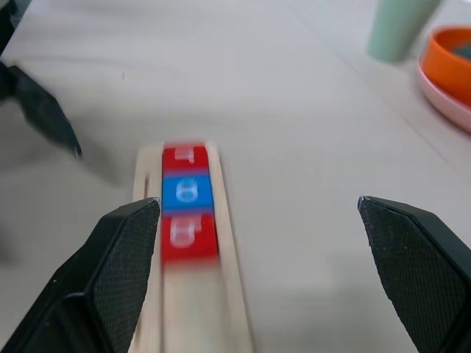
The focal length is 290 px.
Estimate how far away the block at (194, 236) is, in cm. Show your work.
True span ~ 3.1 cm
Edges: (161, 239), (215, 235)
Span in pixels = sqrt((215 - 161)**2 + (239 - 235)**2) = 54 px
Distance = focal length * true span / span in pixels = 290 * 3.1 / 54 = 16.6 cm
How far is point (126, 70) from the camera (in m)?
0.303
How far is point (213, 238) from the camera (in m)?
0.167
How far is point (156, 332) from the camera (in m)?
0.137
